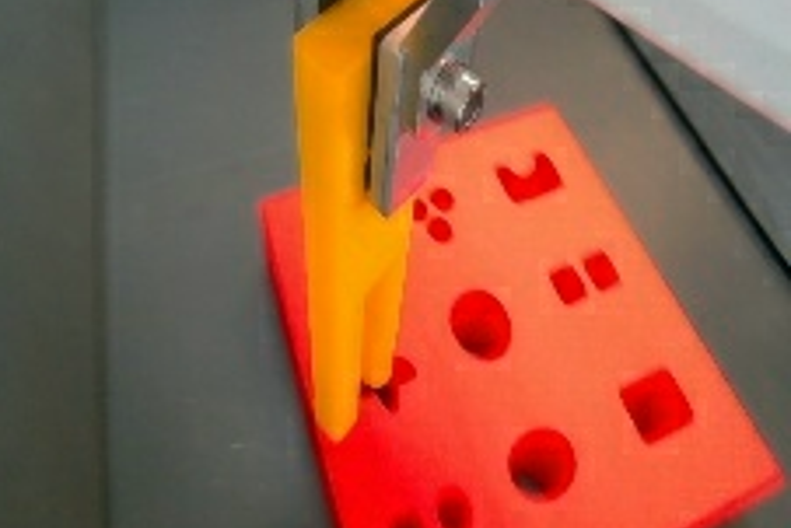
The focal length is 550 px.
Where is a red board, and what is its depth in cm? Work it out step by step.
Position in the image: (561, 407)
Edges: (321, 454), (658, 276)
Size in pixels = √((658 - 321)² + (454 - 276)²) = 381 px
Actual size ≈ 22.8 cm
Depth = focal length · actual size / size in pixels = 550 · 22.8 / 381 = 32.9 cm
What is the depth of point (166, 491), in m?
0.33
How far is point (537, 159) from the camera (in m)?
0.39
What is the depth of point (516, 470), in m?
0.32
